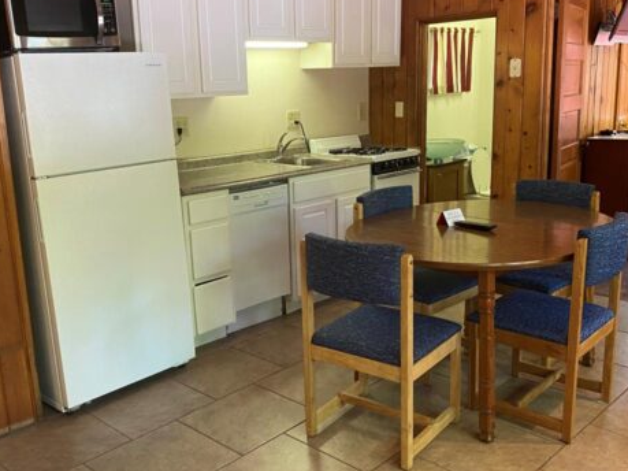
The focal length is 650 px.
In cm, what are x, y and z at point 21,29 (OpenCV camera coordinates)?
(-117, -83, 267)

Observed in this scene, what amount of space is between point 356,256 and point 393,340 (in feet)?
1.27

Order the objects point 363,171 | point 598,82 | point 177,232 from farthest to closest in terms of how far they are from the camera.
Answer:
1. point 598,82
2. point 363,171
3. point 177,232

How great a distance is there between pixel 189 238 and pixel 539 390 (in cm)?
184

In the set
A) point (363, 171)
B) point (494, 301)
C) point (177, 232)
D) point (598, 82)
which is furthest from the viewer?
point (598, 82)

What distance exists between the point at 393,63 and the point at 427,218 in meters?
2.10

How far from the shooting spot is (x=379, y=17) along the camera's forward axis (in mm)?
4589

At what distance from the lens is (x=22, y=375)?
2.88 metres

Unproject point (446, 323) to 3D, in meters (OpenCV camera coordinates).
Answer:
(0.53, 0.35, 2.58)

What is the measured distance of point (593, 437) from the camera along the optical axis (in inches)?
102

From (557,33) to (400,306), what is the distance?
297 cm

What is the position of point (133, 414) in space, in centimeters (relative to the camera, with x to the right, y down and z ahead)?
(-81, 80, 297)

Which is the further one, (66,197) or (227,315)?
(227,315)

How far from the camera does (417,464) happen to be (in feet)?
8.10

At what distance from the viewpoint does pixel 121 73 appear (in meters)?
2.86

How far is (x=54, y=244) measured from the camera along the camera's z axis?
9.05 feet

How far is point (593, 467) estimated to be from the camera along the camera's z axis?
7.89ft

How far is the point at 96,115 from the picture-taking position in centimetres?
280

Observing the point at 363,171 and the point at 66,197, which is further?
the point at 363,171

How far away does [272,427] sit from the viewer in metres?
2.79

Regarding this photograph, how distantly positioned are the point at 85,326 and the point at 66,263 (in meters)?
0.30

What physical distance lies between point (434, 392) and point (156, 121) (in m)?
1.79
